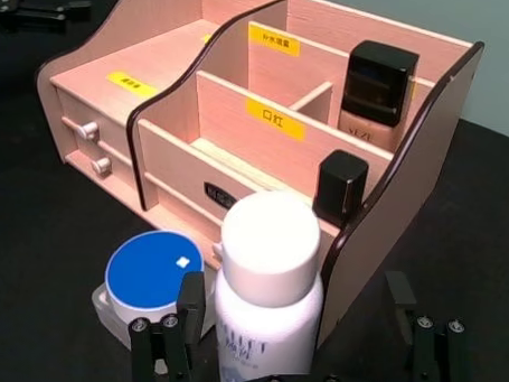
check: width of the white cap near (270, 229) < 2 cm? Write 1 for yes and 0 for no.
0
The white cap near (270, 229) or the drawer knob near (103, 165): which one is farther away from the camera?
the drawer knob
Roughly how far is the white cap near (270, 229) from the blue lid near (145, 271) in the actual scene?
approximately 11.8 cm
